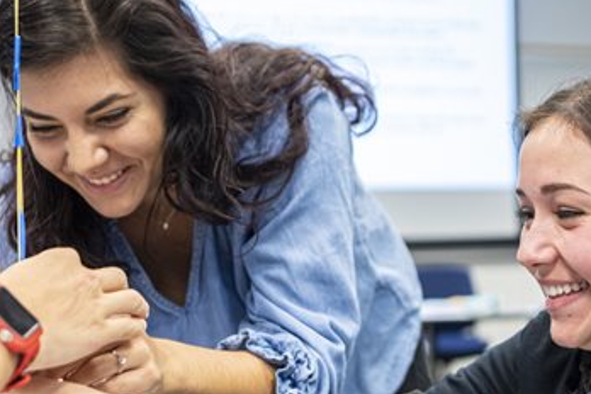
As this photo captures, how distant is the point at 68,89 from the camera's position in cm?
149

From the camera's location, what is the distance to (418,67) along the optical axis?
570 cm

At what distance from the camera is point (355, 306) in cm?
162

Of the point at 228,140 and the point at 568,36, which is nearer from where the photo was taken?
the point at 228,140

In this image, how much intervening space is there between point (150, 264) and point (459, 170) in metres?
4.16

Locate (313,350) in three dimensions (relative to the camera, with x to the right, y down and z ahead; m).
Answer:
(0.02, 0.21, 1.51)

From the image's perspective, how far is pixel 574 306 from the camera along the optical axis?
4.42 feet

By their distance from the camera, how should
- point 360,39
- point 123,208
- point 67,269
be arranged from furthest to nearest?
point 360,39 → point 123,208 → point 67,269

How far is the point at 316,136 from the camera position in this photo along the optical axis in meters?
1.66

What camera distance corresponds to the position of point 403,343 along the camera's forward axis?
1.83 metres

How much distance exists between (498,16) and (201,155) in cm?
447

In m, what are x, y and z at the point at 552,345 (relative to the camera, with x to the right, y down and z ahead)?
(0.35, 0.20, 1.50)

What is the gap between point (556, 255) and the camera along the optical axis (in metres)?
1.33

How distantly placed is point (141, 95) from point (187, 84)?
0.07 m

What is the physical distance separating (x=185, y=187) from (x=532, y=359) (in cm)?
54

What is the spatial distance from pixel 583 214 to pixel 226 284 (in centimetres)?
61

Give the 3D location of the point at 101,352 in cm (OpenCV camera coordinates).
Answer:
(-22, 18, 130)

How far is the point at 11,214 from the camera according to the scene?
5.48 feet

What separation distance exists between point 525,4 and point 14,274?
17.1ft

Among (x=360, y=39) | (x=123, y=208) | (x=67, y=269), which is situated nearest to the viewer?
(x=67, y=269)

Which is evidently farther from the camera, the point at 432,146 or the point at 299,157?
the point at 432,146

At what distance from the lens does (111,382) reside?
1313 millimetres
